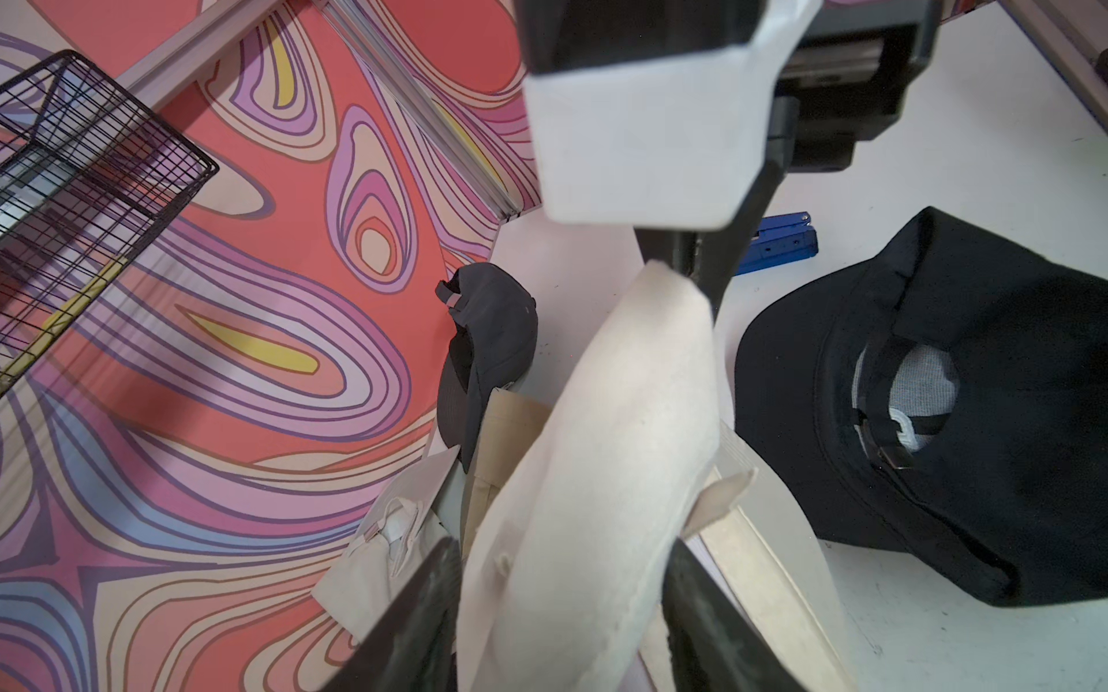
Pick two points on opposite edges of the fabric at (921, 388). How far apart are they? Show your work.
Actual span ≈ 19.9 cm
Edge pixels: (921, 212), (921, 559)
Span in pixels = 559 − 212 = 347 px
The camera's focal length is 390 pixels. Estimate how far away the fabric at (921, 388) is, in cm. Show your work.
Distance from the camera = focal length × actual span / span in pixels = 390 × 19.9 / 347 = 22.4 cm
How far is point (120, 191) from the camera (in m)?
0.366
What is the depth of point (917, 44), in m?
0.090
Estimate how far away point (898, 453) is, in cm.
24.8
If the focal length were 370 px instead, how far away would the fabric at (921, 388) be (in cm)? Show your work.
Distance from the camera = focal length × actual span / span in pixels = 370 × 19.9 / 347 = 21.2 cm
